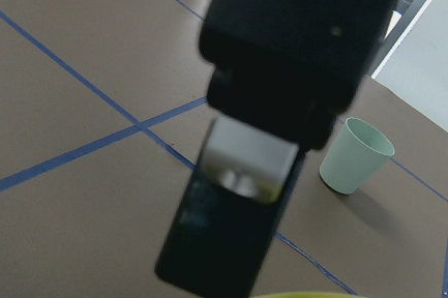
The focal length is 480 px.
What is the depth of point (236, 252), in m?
0.100
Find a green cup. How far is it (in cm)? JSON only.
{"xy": [361, 148], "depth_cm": 60.1}
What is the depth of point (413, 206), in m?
0.748
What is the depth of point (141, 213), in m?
0.430
